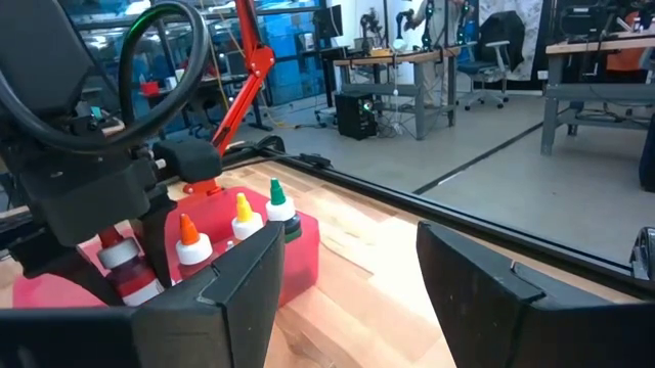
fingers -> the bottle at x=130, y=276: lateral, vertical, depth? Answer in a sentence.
It needs 16 centimeters left, 10 centimeters down and 11 centimeters forward.

